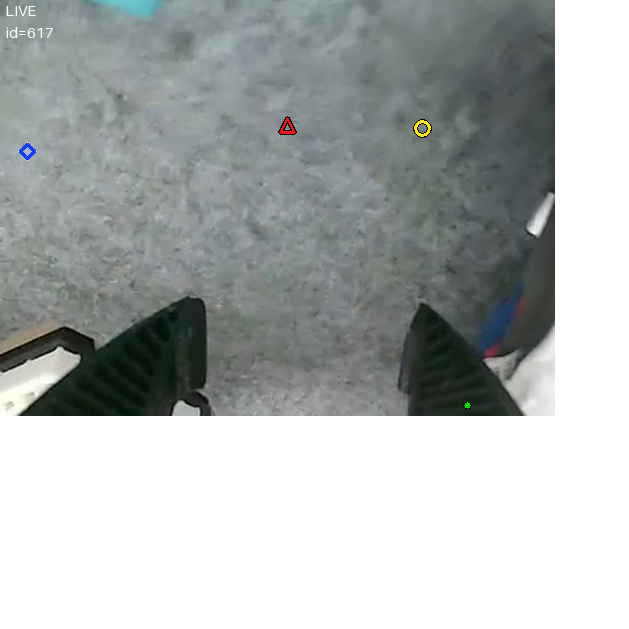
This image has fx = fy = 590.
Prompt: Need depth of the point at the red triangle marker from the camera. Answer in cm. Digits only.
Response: 19.1

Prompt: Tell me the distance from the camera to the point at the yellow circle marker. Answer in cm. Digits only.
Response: 19.1

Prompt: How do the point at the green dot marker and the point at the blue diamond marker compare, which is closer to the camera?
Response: point at the green dot marker

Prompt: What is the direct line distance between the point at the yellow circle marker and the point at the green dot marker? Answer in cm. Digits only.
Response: 11.2

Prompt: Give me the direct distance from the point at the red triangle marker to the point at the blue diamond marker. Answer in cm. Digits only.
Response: 8.7

